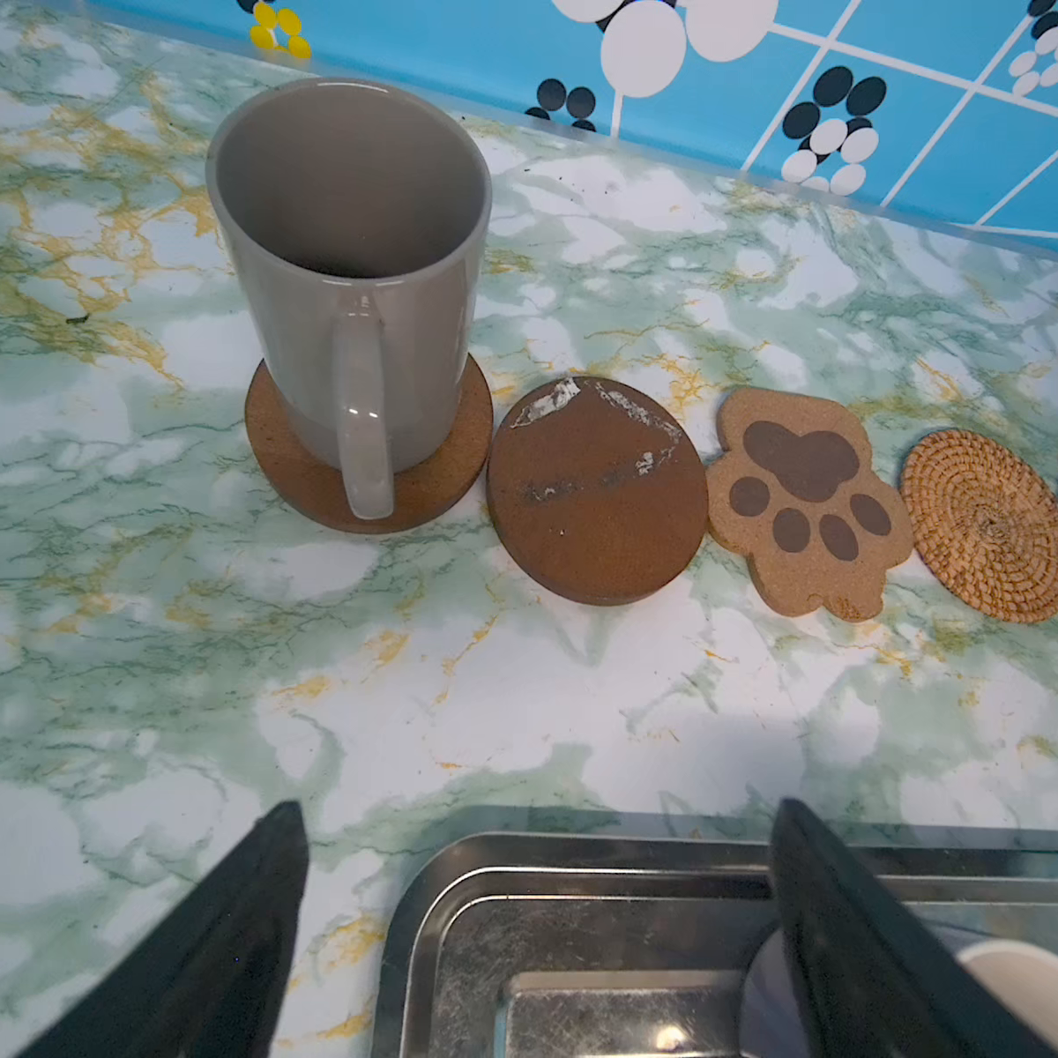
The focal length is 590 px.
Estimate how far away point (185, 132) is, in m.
0.332
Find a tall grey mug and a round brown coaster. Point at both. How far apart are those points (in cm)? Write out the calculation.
Tall grey mug: at (349, 189), depth ≈ 21.1 cm
Round brown coaster: at (995, 538), depth ≈ 32.6 cm
Offset across the image ≈ 34.3 cm
Depth offset = 32.6 - 21.1 = 11.5 cm
Straight-line distance = √(offset across the image² + depth offset²) = √(34.3² + 11.5²) = 36.2 cm
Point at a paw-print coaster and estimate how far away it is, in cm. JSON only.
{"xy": [808, 512], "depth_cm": 30.6}
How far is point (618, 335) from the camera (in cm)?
33.7
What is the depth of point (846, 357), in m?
0.367
